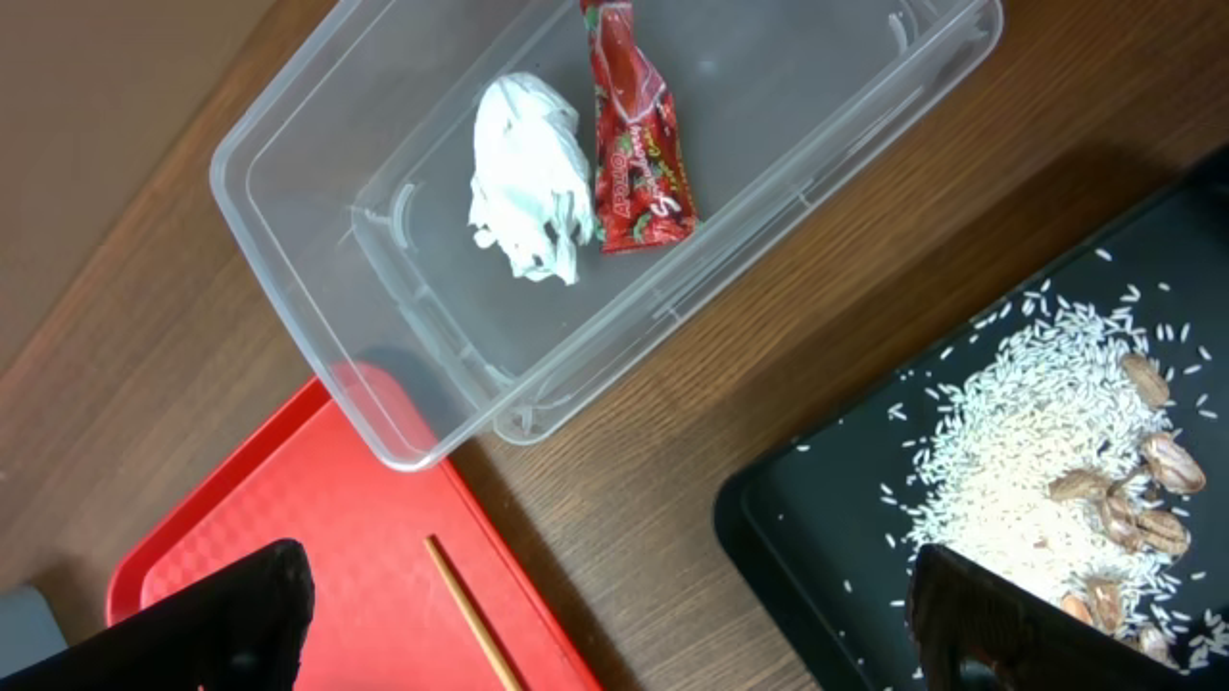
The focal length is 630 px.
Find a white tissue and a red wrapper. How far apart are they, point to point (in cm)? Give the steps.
White tissue: pixel (530, 166), depth ~ 31.8 cm
Red wrapper: pixel (646, 208), depth ~ 31.1 cm
Gap across the image ~ 6.3 cm
Depth gap = 31.8 - 31.1 = 0.7 cm
Total distance = sqrt(gap across the image**2 + depth gap**2) = sqrt(6.3**2 + 0.7**2) = 6.3 cm
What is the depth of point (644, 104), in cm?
31.3
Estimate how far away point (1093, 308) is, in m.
0.268
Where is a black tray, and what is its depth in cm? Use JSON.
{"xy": [803, 517], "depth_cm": 30.5}
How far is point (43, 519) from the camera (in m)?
0.475
